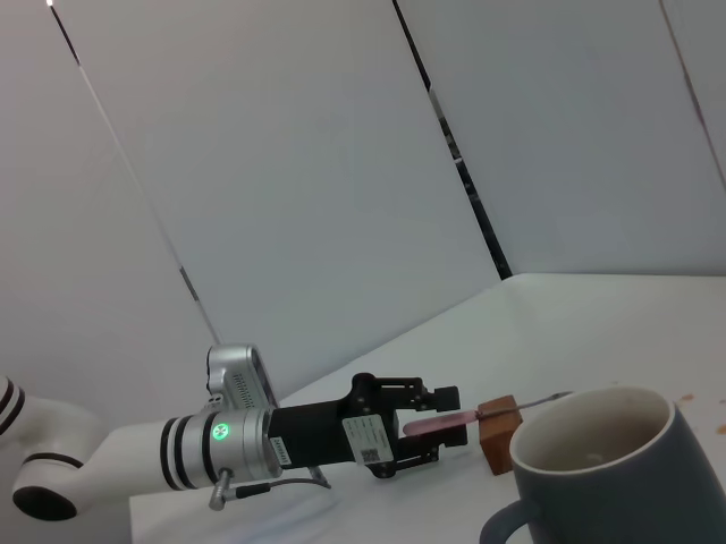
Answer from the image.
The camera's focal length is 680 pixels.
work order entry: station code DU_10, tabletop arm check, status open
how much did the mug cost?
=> can't tell from the photo
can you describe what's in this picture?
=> a white robot arm with a black gripper holds a pink-handled utensil over a white table, with a small brown block and a dark grey mug nearby.
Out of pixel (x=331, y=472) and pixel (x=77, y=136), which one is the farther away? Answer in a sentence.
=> Pixel (x=77, y=136), it's more distant.
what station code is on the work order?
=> the station code is DU_10.
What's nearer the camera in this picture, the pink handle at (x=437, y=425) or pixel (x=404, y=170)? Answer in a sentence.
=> That's the pink handle at (x=437, y=425).
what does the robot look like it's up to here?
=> moving a pink-handled utensil near a mug
